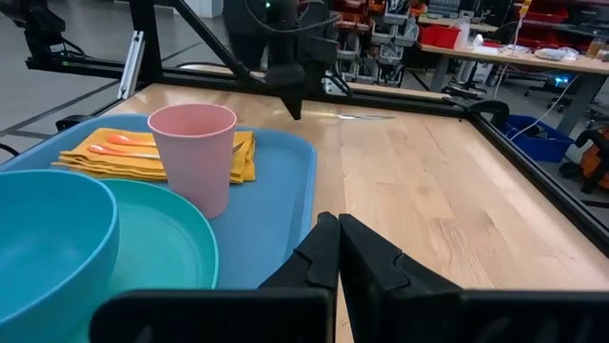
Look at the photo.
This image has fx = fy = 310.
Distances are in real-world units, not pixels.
distance between the point at (411,222) and the point at (471,82): 144.5 in
viewer distance to the point at (488,73): 132.3 in
3D distance between the point at (488,73) and the point at (501,269): 146.6 in
the point at (411,222) vs the point at (125,226) nearer camera: the point at (125,226)
depth reading for the point at (501,269): 13.0 in
the point at (471,82) camera range: 135.2 in
